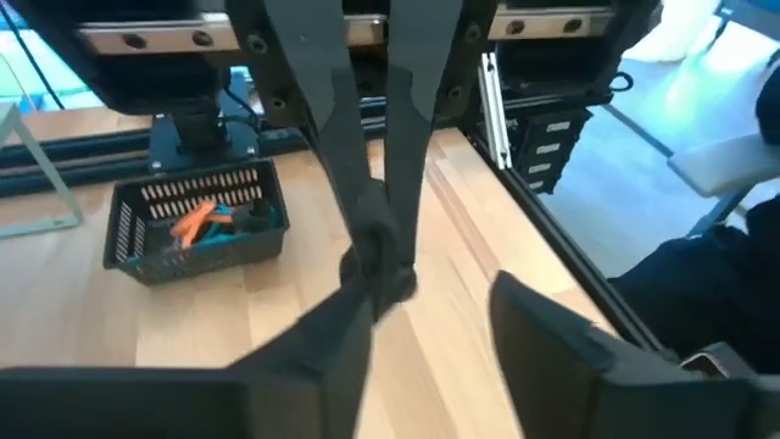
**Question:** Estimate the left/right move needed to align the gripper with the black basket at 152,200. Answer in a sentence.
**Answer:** The horizontal offset in the image from the tool tip to the black basket at 152,200 is 10.5 inches to the left.

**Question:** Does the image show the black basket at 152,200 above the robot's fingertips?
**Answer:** Yes.

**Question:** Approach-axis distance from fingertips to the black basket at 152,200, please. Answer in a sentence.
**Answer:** The forward distance from the fingertips along the gripper's axis to the black basket at 152,200 is 11.8 inches.

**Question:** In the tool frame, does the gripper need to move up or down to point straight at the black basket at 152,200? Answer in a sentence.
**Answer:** In gripper coordinates, pointing straight at the black basket at 152,200 requires the gripper to move down.

